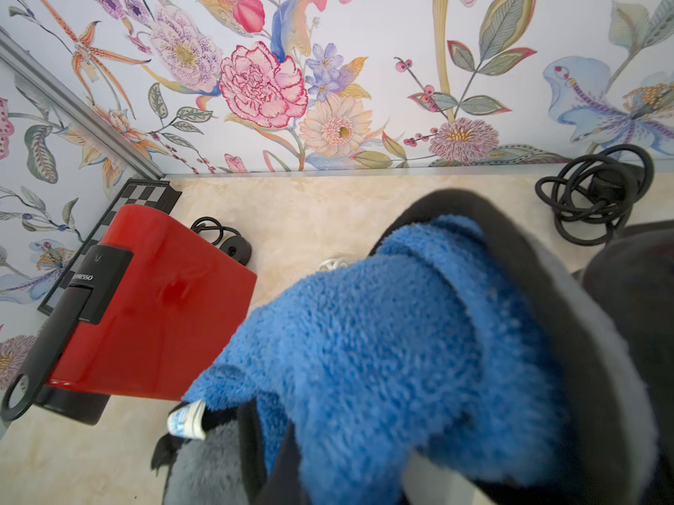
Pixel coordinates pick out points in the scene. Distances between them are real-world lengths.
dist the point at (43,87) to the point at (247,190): 41.0 centimetres
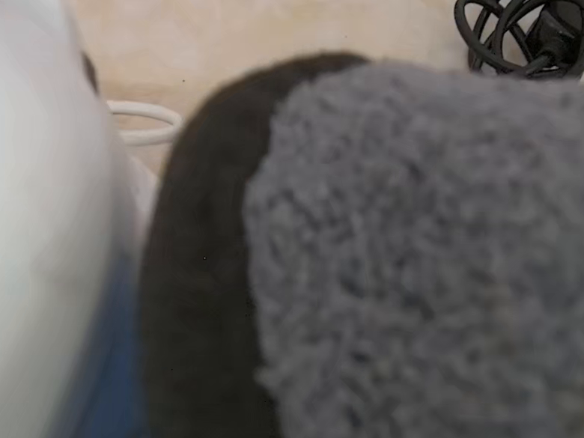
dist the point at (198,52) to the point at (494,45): 19.3 centimetres
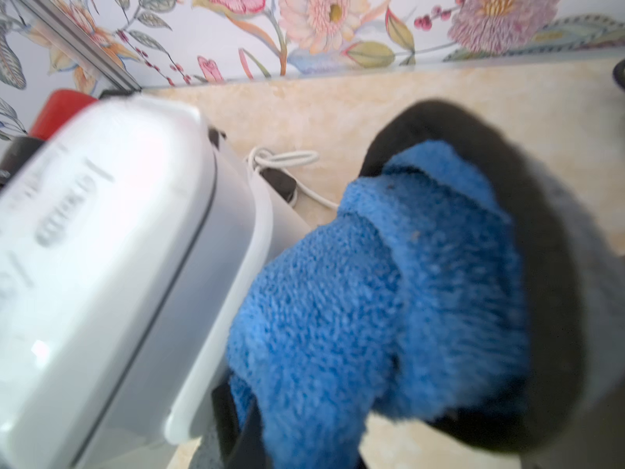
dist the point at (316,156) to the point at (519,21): 24.8 centimetres
